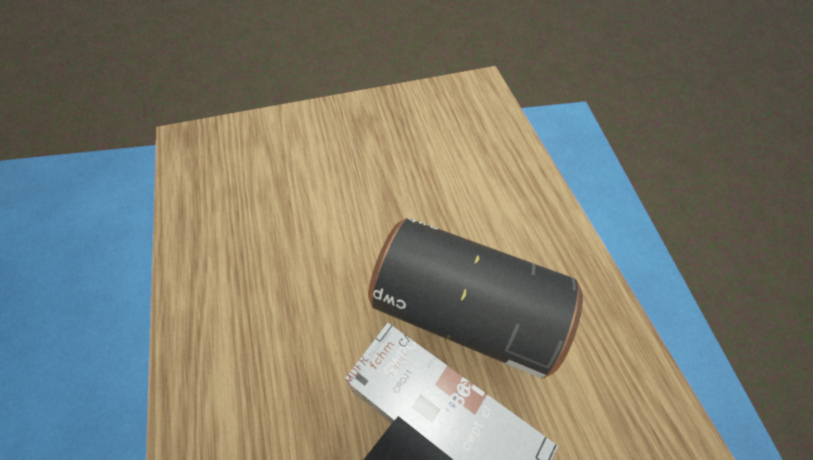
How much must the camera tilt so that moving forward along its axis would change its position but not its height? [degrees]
59
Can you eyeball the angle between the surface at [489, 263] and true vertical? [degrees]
73
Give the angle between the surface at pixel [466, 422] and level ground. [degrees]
0
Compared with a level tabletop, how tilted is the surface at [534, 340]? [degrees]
44
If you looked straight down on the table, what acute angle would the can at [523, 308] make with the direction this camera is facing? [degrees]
69
